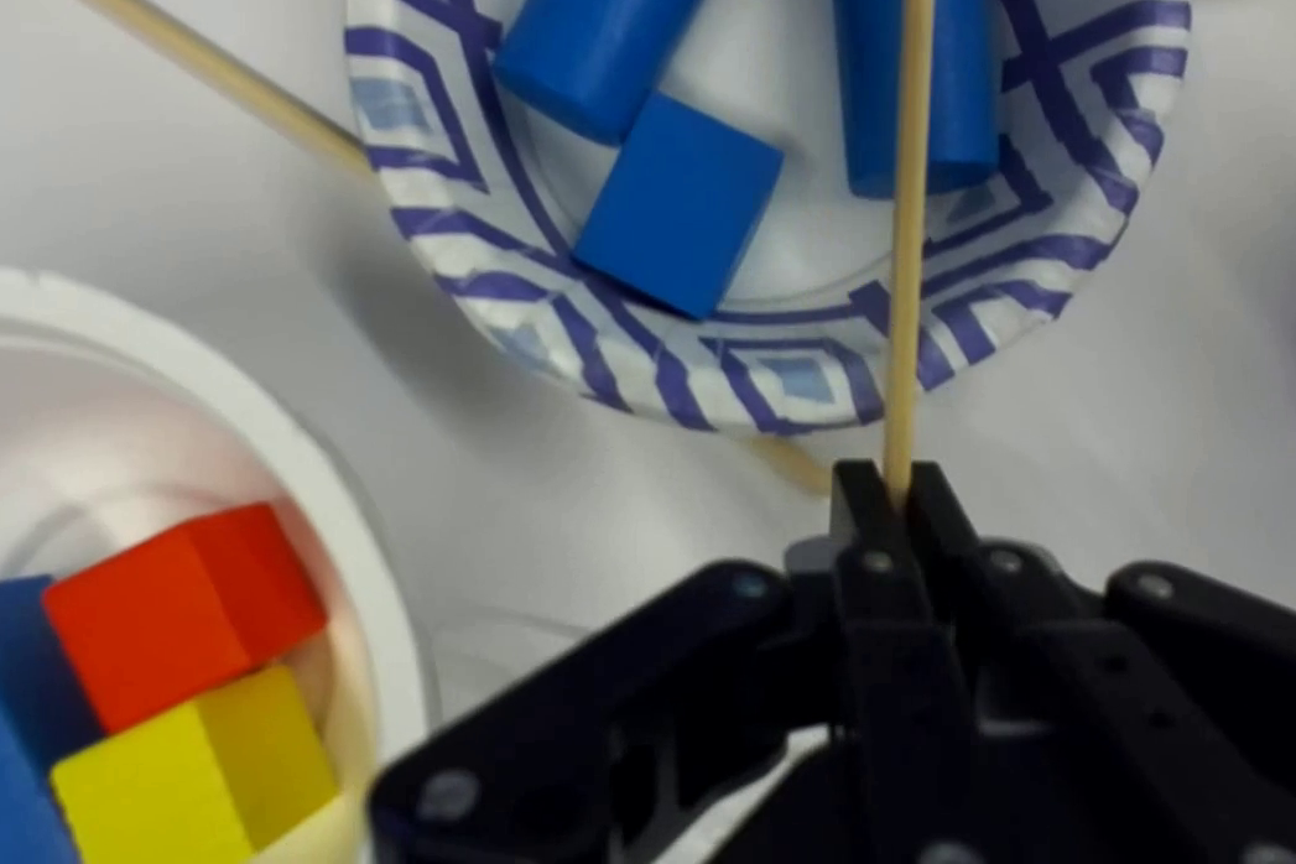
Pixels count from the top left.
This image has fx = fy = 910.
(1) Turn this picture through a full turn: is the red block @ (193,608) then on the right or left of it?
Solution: Left
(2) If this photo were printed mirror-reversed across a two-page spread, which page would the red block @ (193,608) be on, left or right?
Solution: Right
